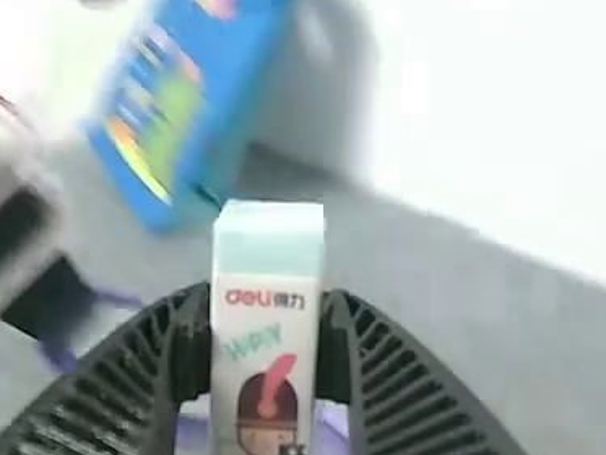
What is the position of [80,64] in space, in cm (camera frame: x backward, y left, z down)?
(-96.6, 29.6, -21.7)

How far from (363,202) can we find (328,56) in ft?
0.448

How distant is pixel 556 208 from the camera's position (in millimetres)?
549

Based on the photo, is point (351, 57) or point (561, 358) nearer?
point (561, 358)

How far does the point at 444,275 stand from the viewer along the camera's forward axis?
546 mm

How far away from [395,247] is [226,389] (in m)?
0.463

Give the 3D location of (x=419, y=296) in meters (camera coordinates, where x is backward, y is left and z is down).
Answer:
(-0.524, -0.083, 0.049)

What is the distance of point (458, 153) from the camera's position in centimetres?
59.1

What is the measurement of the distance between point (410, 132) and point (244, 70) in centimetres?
15.1

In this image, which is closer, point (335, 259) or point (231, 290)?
point (231, 290)

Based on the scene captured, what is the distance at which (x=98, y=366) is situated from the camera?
103mm

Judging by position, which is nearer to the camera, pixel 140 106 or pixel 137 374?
pixel 137 374

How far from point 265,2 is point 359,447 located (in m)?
0.517

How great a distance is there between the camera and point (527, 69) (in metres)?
0.523

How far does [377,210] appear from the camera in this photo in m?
0.627

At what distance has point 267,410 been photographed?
0.122 meters

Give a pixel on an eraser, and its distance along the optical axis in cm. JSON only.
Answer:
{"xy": [267, 411], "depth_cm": 12.3}

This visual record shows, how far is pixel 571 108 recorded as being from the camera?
0.512 m
